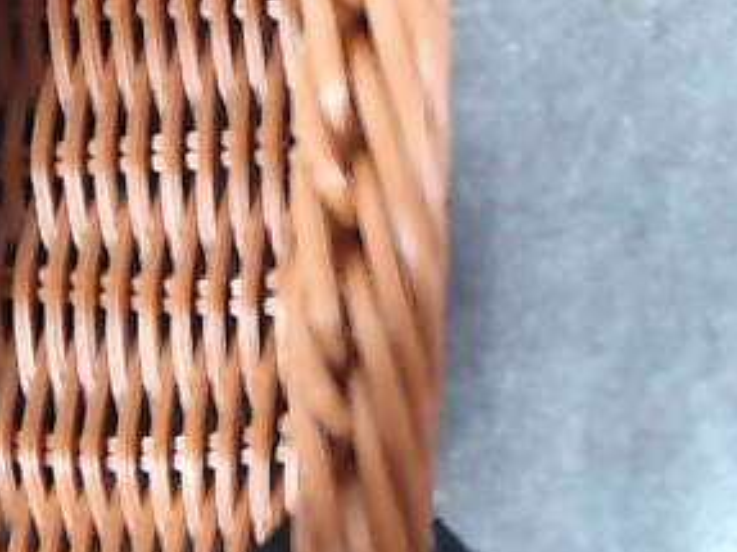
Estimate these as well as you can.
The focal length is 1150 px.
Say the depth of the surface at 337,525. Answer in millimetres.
About 102 millimetres.
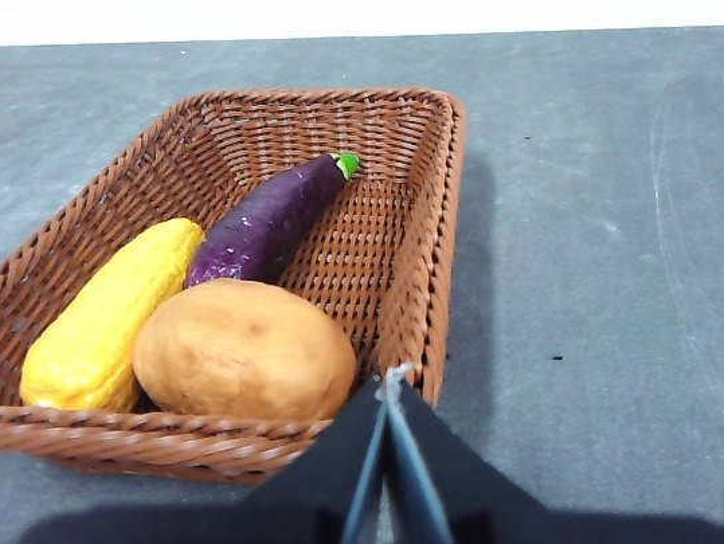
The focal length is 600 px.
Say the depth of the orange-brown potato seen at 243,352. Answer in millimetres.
About 209 millimetres.
